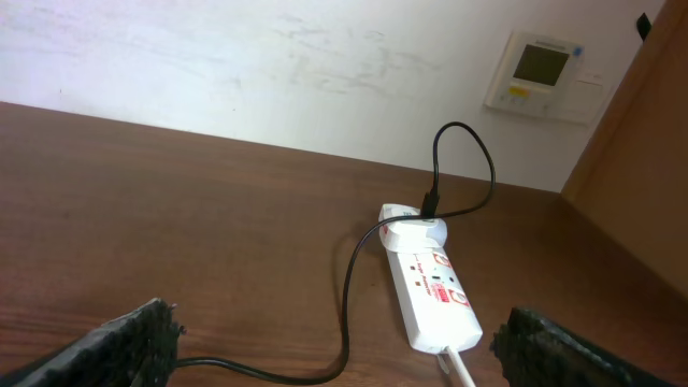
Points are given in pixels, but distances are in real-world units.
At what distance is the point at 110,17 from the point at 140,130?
0.165 meters

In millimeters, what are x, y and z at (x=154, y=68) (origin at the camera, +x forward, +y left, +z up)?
(540, 291, 194)

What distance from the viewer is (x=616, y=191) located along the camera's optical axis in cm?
60.5

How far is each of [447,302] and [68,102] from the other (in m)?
0.635

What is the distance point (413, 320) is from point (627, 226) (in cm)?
49.7

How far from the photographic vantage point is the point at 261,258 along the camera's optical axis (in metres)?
0.362

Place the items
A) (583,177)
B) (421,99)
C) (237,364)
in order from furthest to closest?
(583,177) → (421,99) → (237,364)

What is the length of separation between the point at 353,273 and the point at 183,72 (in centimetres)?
41.8

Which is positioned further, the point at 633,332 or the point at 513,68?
the point at 513,68

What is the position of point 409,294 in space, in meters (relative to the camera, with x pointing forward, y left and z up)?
(0.325, -0.064, -0.095)

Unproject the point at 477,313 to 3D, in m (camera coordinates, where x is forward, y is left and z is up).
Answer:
(0.359, -0.142, -0.125)

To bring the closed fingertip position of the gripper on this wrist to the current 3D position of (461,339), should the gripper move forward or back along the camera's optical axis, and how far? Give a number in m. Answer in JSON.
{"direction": "forward", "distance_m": 0.201}

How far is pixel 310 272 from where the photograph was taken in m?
0.358

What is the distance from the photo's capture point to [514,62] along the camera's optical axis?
584mm

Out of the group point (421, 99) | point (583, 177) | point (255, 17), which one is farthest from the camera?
point (583, 177)

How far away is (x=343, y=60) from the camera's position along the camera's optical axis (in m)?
0.561

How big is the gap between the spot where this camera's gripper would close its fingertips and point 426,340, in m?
0.231

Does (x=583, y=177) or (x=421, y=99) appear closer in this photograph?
(x=421, y=99)

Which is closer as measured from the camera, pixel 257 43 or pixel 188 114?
pixel 257 43

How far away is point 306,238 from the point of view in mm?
408

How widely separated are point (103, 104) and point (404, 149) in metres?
0.515

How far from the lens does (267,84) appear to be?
0.568 metres

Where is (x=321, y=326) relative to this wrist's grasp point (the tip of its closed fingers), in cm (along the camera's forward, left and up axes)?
(20.9, 1.6, -8.2)

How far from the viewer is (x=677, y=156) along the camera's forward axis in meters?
0.519

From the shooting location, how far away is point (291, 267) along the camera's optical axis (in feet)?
1.183

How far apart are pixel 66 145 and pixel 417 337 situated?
1.670ft

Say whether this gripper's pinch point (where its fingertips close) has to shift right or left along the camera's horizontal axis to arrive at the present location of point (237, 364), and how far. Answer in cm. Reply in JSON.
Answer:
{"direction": "left", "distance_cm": 7.6}
